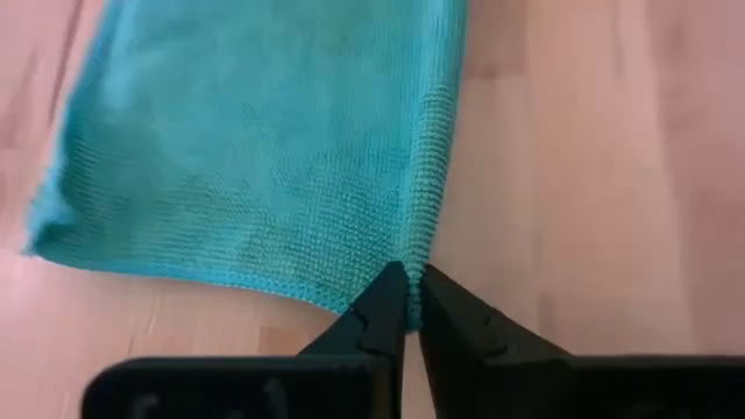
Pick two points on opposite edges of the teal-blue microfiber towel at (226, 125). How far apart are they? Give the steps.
Actual size: about 13.7 cm
Endpoints: (70, 98), (446, 164)
Size in the image = sqrt((446 - 70)^2 + (164 - 98)^2) = 382 px
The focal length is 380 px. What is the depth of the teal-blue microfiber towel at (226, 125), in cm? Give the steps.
Depth = focal length * actual size / size in the image = 380 * 13.7 / 382 = 13.6 cm
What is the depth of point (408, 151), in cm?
12.5
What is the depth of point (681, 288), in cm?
11.7
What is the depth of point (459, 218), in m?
0.125
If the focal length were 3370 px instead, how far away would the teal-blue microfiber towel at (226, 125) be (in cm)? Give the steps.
Depth = focal length * actual size / size in the image = 3370 * 13.7 / 382 = 120.9 cm
